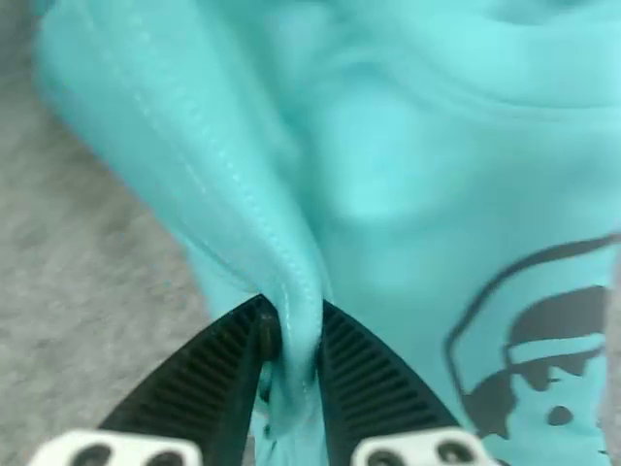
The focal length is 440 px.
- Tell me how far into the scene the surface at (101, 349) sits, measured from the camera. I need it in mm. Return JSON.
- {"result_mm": 156}
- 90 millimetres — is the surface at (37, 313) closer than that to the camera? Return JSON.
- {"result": false}
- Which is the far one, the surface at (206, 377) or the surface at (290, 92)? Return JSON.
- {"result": "surface at (290, 92)"}
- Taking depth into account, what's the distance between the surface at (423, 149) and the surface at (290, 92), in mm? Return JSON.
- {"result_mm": 44}
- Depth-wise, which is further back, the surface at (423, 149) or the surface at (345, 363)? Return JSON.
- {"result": "surface at (423, 149)"}
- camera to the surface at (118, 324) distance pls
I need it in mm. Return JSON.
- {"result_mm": 154}
